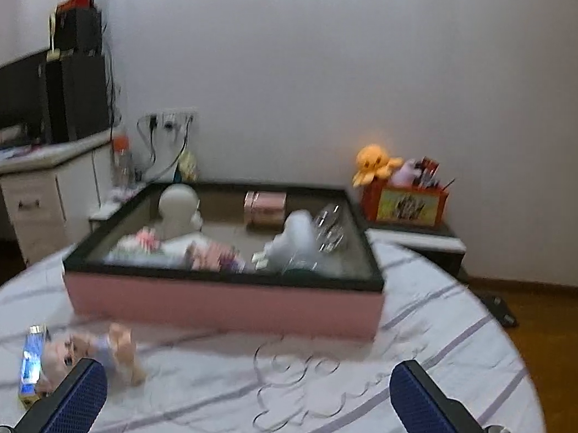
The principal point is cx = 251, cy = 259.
> If the camera's axes are x right, y down, z forward, what are the coordinates of the white figurine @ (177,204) relative to the camera, in cm?
(-7.7, -7.0, 37.2)
> Estimate where the rose-gold cylinder is relative to the camera in 3D, returning x, y, z in cm with axes x right, y down, z forward.
(2.1, -7.4, 41.0)
